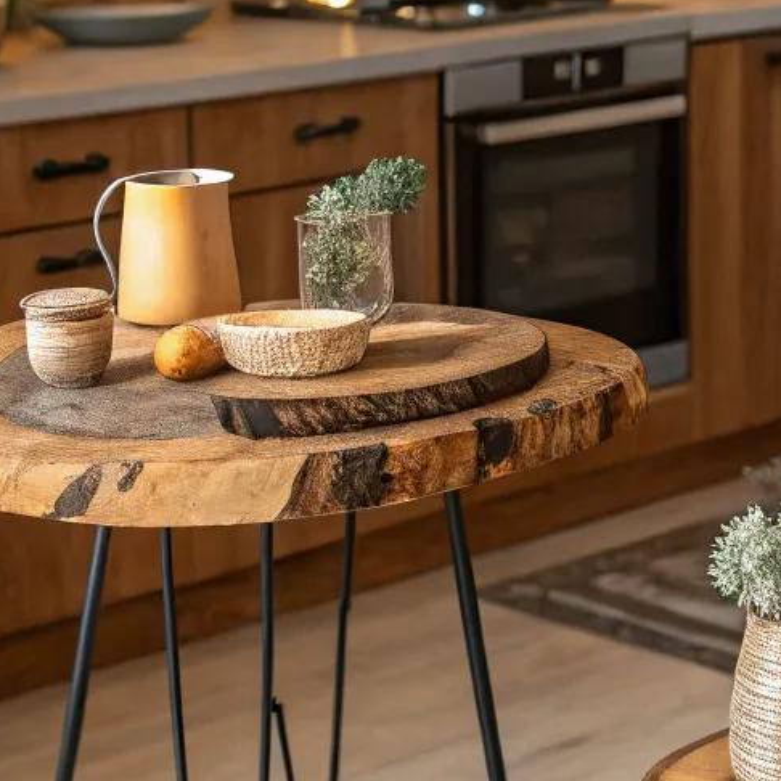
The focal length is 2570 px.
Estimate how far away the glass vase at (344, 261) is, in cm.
240.6
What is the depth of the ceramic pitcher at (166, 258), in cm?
251.0
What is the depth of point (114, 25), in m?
4.188
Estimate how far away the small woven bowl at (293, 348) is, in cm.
230.7
